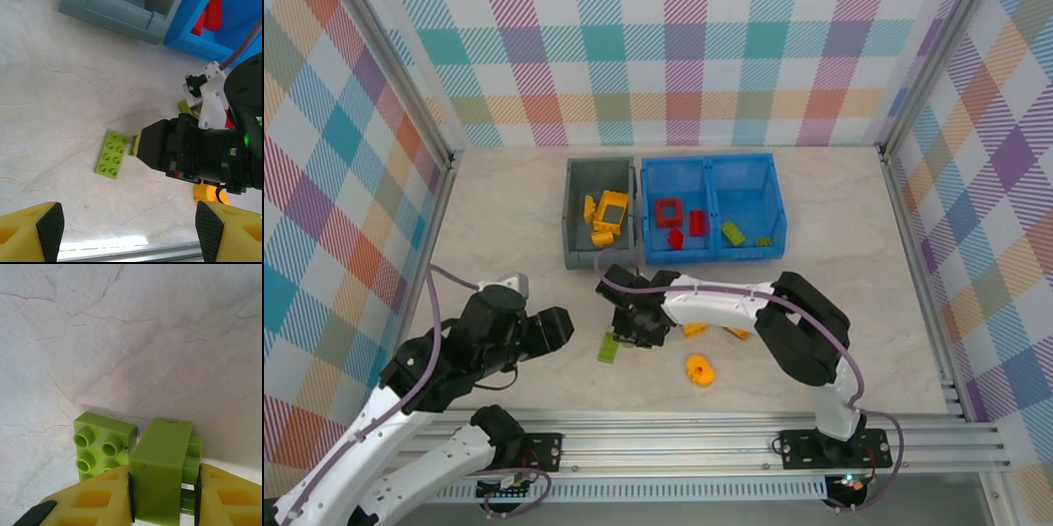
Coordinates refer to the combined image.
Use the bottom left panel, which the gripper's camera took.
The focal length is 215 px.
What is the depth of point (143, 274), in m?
0.083
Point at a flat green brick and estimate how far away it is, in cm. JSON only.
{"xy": [100, 446], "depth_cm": 11.1}
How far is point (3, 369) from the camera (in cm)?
12.5
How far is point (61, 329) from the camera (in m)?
0.103
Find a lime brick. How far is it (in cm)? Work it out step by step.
Location: (160, 474)
Opposite edges: (130, 467), (197, 476)
Span in pixels = sqrt((197 - 130)**2 + (476 - 467)**2) = 68 px
Actual span ~ 2.5 cm
Distance from the camera = focal length * actual span / span in pixels = 215 * 2.5 / 68 = 7.9 cm
